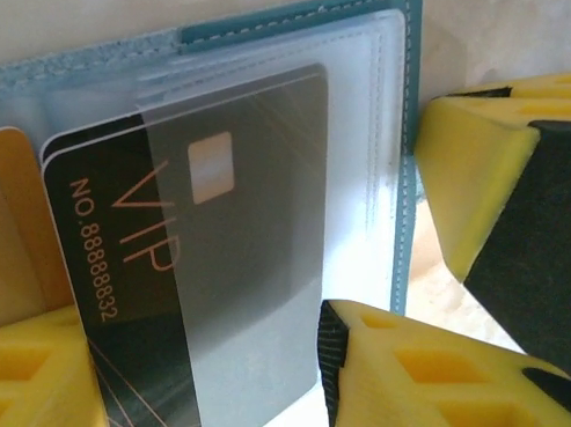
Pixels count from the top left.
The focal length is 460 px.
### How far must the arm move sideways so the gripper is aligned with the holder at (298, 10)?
1.4 cm to the right.

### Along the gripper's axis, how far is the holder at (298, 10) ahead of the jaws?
2.4 cm forward.

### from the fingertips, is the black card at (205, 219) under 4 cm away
yes

